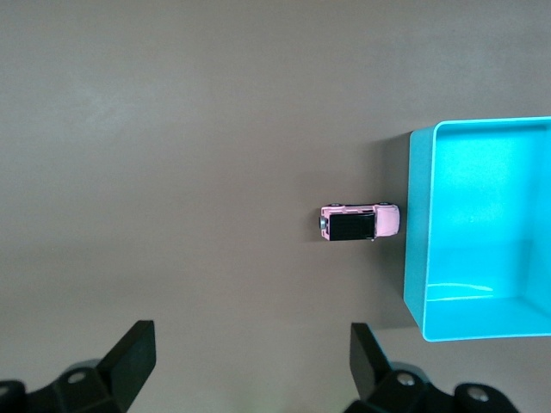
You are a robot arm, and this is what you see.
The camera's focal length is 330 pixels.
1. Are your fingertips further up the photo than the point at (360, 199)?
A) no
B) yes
A)
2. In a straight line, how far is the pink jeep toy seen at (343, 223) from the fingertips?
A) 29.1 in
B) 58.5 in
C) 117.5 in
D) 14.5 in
D)
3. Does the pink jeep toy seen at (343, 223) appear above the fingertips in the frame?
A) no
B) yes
B)
